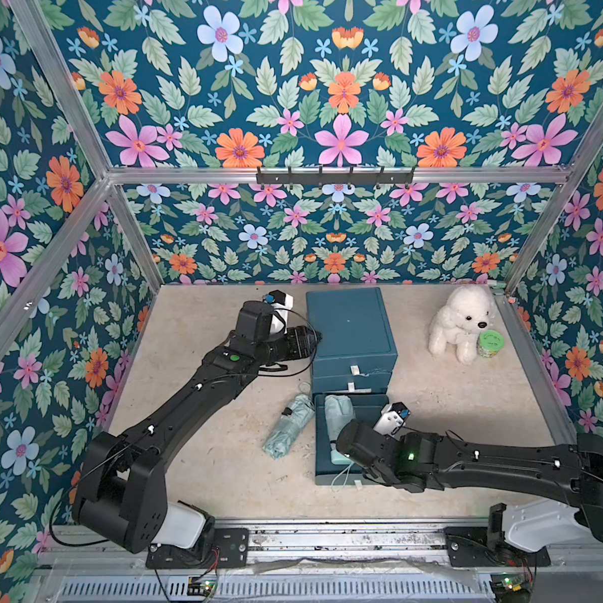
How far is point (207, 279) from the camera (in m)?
1.248
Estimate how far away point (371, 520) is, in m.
0.801
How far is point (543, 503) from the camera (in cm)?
56.5
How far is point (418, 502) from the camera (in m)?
0.811
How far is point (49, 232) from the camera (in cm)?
78.4
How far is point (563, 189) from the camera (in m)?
0.962
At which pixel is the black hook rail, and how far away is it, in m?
(350, 179), 0.936 m
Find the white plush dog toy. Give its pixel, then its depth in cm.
(469, 310), 92.5 cm
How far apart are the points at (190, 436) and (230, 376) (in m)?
0.108
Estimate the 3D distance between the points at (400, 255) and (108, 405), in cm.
95.5
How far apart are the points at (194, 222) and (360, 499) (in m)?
0.861
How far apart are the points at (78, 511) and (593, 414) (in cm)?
107.7
